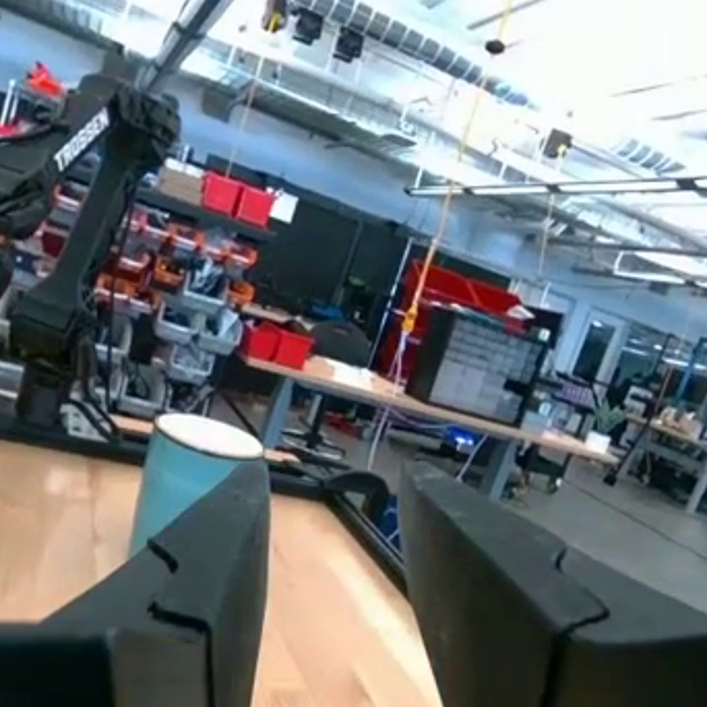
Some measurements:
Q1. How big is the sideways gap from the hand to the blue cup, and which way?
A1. 59 mm left.

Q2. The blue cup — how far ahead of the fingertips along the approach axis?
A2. Roughly 358 mm.

